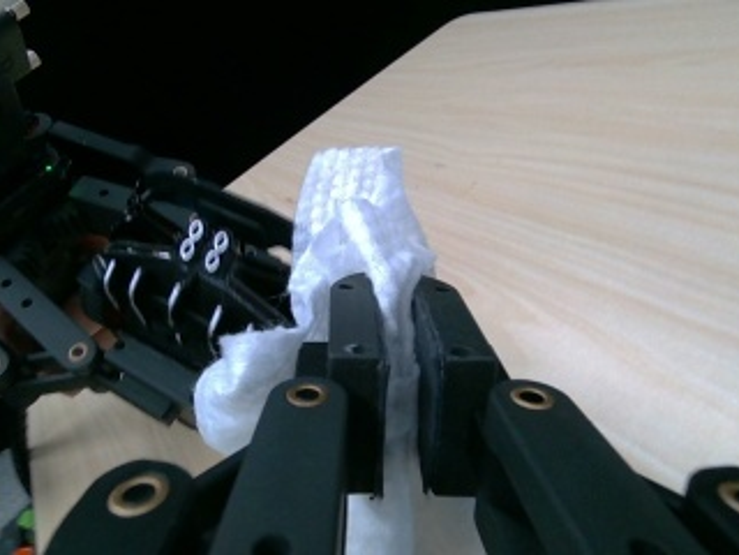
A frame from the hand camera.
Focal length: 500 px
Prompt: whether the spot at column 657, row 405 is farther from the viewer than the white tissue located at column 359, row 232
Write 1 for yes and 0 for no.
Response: 1

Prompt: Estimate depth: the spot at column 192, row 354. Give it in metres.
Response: 0.14 metres

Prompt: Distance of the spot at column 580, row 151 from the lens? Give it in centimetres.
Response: 32 centimetres

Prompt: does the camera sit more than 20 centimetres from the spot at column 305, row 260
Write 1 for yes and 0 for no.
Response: 0

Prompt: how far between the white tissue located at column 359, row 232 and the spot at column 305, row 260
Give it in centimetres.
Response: 2 centimetres

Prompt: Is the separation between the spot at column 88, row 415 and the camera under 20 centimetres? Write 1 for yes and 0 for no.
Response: 0

